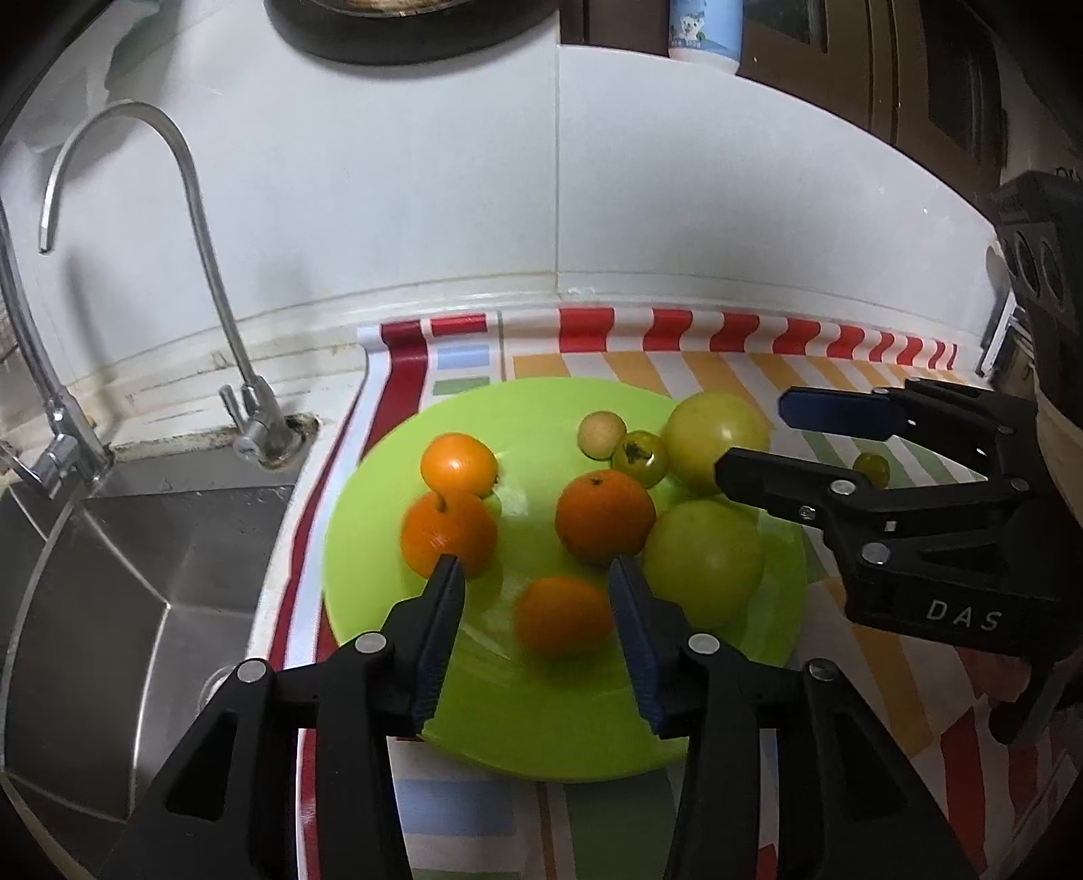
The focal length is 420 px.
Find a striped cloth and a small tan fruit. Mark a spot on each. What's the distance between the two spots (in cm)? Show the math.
Striped cloth: at (731, 355), depth ≈ 32.8 cm
Small tan fruit: at (600, 432), depth ≈ 21.4 cm
Offset in the image plane ≈ 15.7 cm
Depth offset = 32.8 − 21.4 = 11.4 cm
Total distance = √(offset in the image plane² + depth offset²) = √(15.7² + 11.4²) = 19.4 cm
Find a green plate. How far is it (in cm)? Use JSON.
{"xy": [516, 713], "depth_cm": 12.1}
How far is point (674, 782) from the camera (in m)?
0.109
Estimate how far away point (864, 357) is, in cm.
34.2
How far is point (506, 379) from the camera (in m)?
0.299
